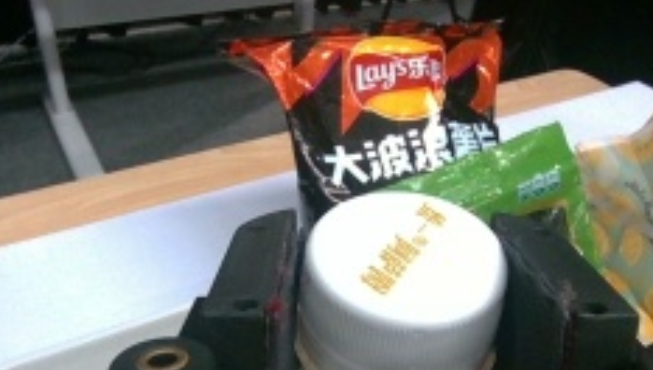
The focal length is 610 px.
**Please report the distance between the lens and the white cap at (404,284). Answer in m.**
~0.087 m

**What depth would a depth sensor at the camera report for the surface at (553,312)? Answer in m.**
~0.076 m

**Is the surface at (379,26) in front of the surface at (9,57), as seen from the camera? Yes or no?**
Yes

